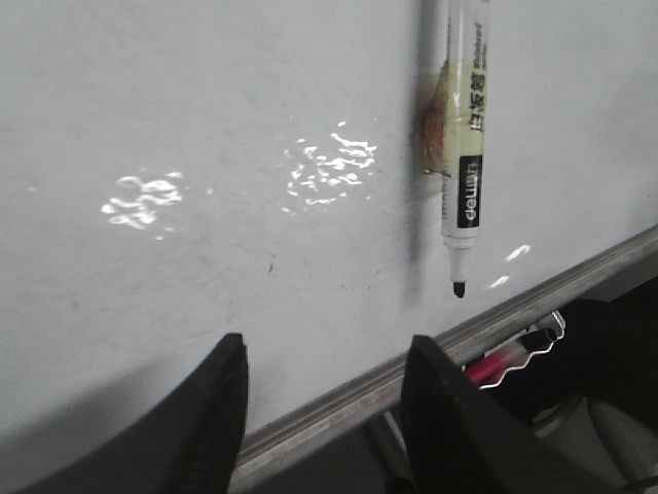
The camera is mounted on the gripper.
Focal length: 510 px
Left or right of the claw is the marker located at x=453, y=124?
right
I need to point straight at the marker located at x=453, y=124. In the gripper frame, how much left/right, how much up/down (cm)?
5 to the right, 4 up
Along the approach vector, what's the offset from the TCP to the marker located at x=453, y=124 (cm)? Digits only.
10
